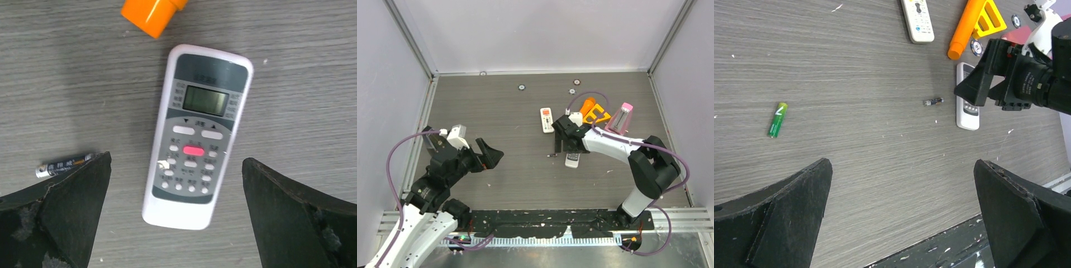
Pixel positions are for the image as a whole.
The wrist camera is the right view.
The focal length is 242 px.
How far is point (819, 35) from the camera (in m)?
0.335
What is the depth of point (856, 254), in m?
0.323
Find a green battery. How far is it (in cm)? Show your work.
Pixel: (777, 118)
Edges: (771, 137), (784, 103)
Size in pixels = √((784 - 771)² + (137 - 103)²) = 36 px
Real size ≈ 4.3 cm
Distance = focal length · real size / size in pixels = 242 · 4.3 / 36 = 28.9 cm
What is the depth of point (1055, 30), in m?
0.261
